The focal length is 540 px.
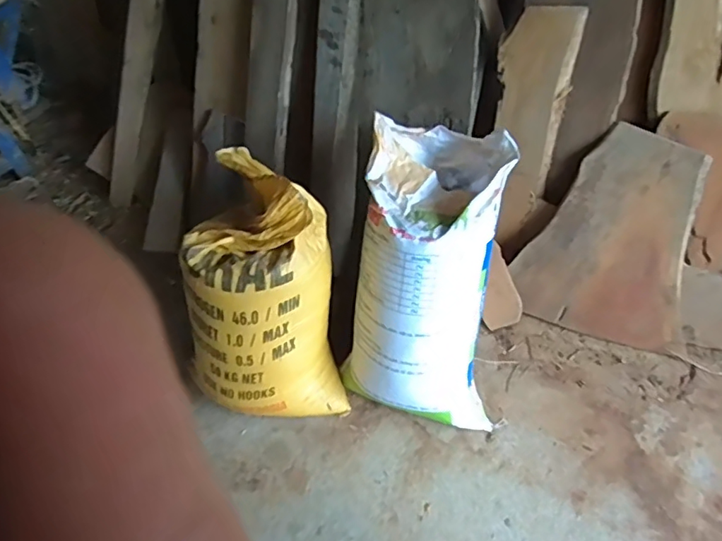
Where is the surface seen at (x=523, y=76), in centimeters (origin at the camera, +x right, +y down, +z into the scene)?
(47.7, -56.8, 157.7)

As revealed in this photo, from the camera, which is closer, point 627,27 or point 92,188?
point 627,27

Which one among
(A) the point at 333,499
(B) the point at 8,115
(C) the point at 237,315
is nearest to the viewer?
(C) the point at 237,315

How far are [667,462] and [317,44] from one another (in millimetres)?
1546

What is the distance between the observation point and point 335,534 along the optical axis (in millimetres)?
1387

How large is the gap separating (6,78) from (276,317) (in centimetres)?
187.0

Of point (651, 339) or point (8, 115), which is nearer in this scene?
point (651, 339)

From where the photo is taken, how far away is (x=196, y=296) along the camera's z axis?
4.223ft

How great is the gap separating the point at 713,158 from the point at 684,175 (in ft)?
0.28

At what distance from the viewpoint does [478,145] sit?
1.40 meters

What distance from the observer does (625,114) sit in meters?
1.55

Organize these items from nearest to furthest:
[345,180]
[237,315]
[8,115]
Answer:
[237,315], [345,180], [8,115]

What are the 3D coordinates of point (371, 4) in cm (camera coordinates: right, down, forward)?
(3.1, -75.0, 152.0)

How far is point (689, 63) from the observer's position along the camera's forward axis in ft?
4.96

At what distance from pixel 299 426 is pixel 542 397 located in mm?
718

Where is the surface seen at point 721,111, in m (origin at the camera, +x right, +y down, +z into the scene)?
(1.020, -0.450, 1.523)

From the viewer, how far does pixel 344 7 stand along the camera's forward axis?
5.129 ft

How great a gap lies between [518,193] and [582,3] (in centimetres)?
55.8

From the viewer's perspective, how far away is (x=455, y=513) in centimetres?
140.0

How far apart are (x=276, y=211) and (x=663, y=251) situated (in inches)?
45.83

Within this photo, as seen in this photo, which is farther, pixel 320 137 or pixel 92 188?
pixel 92 188

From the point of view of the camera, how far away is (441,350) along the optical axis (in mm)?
1377

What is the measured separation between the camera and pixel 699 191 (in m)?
1.53
